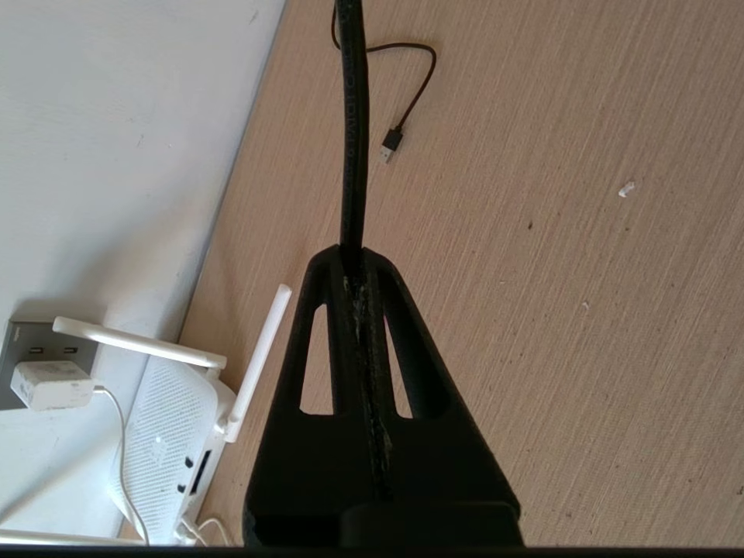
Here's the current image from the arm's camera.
Which is it in the photo: is the white adapter to the left or to the right of the router? left
where is the grey wall socket @ [5, 373] relative to the white adapter @ [50, 384] in camera left/right, up/down, forward/back terms? Answer in cm. Count right and up and forward as positive. (-4.4, 0.9, 0.6)
Fingers open to 9cm. Is the white adapter too wide for them? Yes or no? No.
